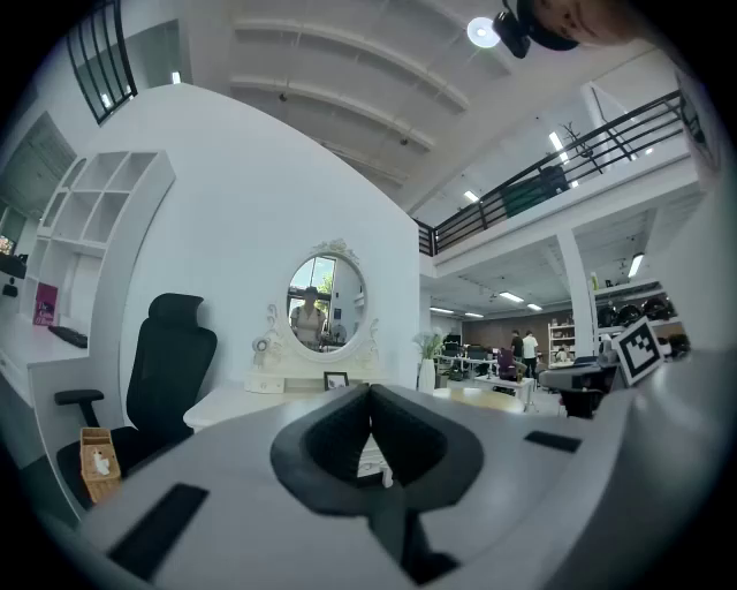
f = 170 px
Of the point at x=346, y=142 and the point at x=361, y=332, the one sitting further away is the point at x=346, y=142.
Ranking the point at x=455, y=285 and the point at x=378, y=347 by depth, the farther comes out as the point at x=455, y=285.
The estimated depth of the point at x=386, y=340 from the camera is 43 inches.
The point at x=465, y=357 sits 214 inches from the camera.
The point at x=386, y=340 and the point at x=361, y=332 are 8 inches apart.
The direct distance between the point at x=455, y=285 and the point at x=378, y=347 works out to 148 inches.
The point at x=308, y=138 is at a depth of 45 inches.
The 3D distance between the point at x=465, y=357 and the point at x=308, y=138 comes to 267 inches.
